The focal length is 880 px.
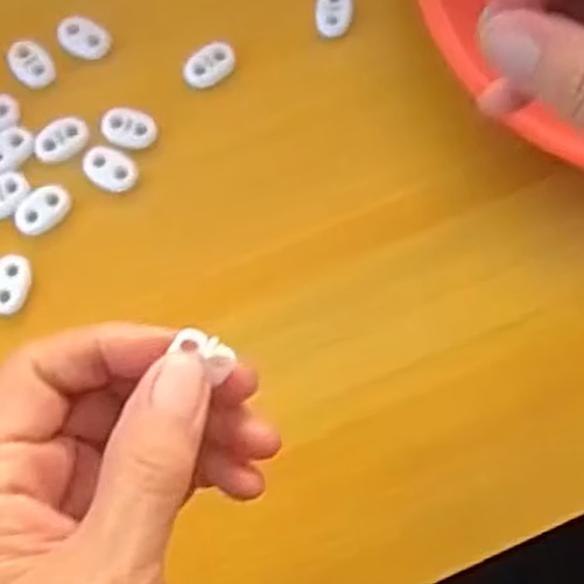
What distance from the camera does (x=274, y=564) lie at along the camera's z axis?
1.074ft

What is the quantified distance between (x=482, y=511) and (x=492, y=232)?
0.105 metres

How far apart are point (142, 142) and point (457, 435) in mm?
168

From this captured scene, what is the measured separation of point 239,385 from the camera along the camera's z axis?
25.3 cm

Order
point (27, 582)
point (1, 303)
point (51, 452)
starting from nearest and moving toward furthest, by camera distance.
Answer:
point (27, 582) < point (51, 452) < point (1, 303)

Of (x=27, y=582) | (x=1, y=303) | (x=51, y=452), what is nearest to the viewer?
(x=27, y=582)

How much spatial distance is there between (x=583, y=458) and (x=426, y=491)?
0.060 metres

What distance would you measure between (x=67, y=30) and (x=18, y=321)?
121 millimetres

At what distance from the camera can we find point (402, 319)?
13.56 inches

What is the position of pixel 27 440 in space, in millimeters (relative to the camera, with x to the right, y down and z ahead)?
(-71, 39, 236)

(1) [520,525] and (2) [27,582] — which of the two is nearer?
(2) [27,582]

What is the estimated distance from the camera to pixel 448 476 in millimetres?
339

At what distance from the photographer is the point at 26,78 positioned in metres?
0.350

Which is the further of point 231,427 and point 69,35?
point 69,35

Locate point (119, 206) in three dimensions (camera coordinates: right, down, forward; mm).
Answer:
(-69, -34, 347)

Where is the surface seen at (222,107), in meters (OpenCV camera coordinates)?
(-0.029, -0.076, 0.360)

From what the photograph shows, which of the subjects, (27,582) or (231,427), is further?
(231,427)

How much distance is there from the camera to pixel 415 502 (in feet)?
1.108

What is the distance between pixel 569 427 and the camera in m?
0.338

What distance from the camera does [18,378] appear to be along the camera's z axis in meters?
0.238

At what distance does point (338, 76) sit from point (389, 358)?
4.68 inches

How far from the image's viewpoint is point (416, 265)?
347 millimetres

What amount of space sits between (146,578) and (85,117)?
0.651ft
